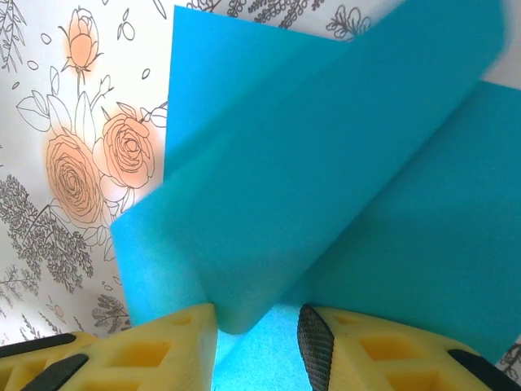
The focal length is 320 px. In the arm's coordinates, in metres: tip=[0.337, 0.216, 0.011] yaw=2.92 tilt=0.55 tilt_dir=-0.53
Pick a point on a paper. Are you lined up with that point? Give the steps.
Paper: at (326, 186)
Spot straight below the gripper: (266, 316)
Offset right in the picture ≈ 0.017 m
Offset up in the picture ≈ 0.042 m
Picture right, in the arm's axes = (cos(yaw), sin(yaw)) = (cos(2.92), sin(2.92)) = (-0.976, 0.220)
Picture up, in the arm's axes = (-sin(yaw), cos(yaw)) = (-0.220, -0.976)
Move = offset right · picture right + offset up · picture up = 0.017 · (-0.976, 0.220) + 0.042 · (-0.220, -0.976) = (-0.026, -0.037) m
New position = tip + move = (0.337, 0.216) + (-0.026, -0.037) = (0.311, 0.179) m
Length of the move = √((-0.026)² + (-0.037)²) = 0.045 m
Lined up (within 0.02 m)? 0.045 ≥ 0.02, so no
